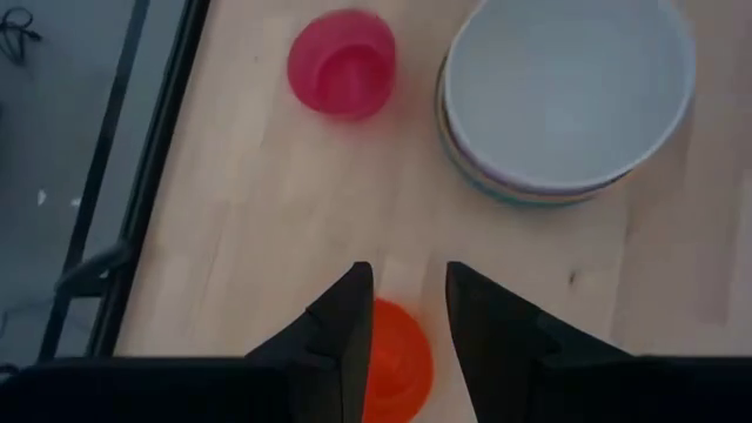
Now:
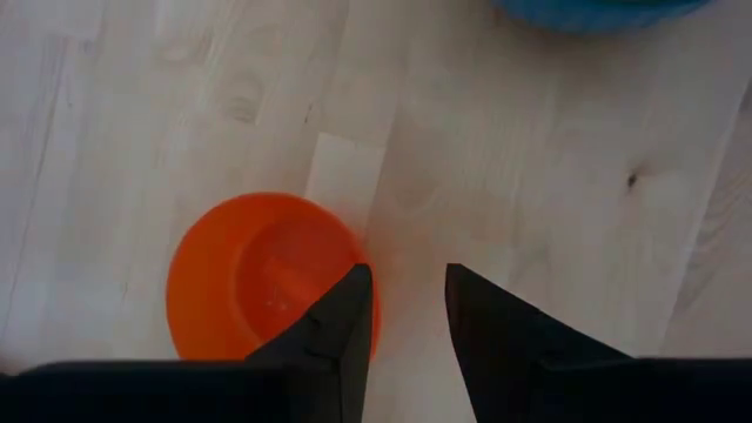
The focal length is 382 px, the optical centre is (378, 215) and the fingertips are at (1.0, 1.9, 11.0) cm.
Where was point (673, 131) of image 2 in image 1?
[590, 250]
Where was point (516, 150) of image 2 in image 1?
[500, 264]
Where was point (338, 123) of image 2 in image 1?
[396, 250]
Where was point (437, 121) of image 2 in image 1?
[454, 250]
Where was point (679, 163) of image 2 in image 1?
[596, 268]
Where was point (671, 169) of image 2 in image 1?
[592, 272]
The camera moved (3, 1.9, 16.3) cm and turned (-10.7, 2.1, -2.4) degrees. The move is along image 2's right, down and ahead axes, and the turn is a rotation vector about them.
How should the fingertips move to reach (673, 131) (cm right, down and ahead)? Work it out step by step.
Same point in image 1: (590, 250)
Lens distortion: small
Corrected for the turn = (590, 250) rotated by (10.7, -2.1, 2.4) degrees = (572, 187)
Parallax in x = 572 - 673 = -101 px
Pixels from centre = 572 - 378 = 194 px
Depth = (focal length · move right - pixels from centre · move ahead) / parallax = (382 · 3 - 194 · 16.3) / (-101) = (1146 - 3162.2) / (-101) = -2016.2 / (-101) = 20.0 cm
Right of the camera ≈ 15.7 cm
Down from the camera ≈ -4.5 cm
Offset = (right, down, depth) - fingertips = (15.7, -4.5, 20.0) - (1.0, 1.9, 11.0) = (14.7, -6.4, 9.0) cm
Between the fingers? no
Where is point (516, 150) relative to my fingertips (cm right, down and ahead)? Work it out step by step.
Same point in image 1: (500, 264)
Lens distortion: small
Corrected for the turn = (500, 264) rotated by (10.7, -2.1, 2.4) degrees = (483, 197)
Parallax in y = 197 - 150 = 47 px
Pixels from centre = 197 - 215 = -18 px
Depth = (focal length · move down - pixels from centre · move ahead) / parallax = (382 · 1.9 - (-18) · 16.3) / 47 = (725.8 - (-293.4)) / 47 = 1019.2 / 47 = 21.7 cm
Right of the camera = (x - centre x) · depth / focal length = (516 - 378) · 21.7 / 382 = 7.8 cm
Down from the camera = (y - centre y) · depth / focal length = (150 - 215) · 21.7 / 382 = -3.7 cm
Offset = (right, down, depth) - fingertips = (7.8, -3.7, 21.7) - (1.0, 1.9, 11.0) = (6.8, -5.6, 10.7) cm
Between the fingers? no
